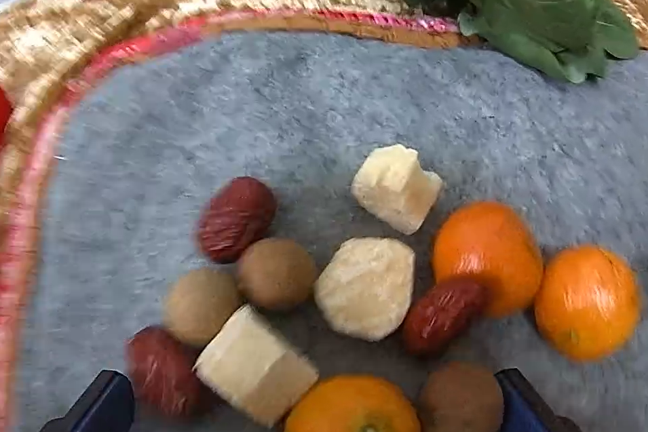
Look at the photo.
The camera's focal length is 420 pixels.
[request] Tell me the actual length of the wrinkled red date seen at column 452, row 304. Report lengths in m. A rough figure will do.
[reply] 0.03 meters.
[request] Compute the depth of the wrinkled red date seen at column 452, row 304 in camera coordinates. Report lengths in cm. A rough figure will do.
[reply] 10 centimeters.
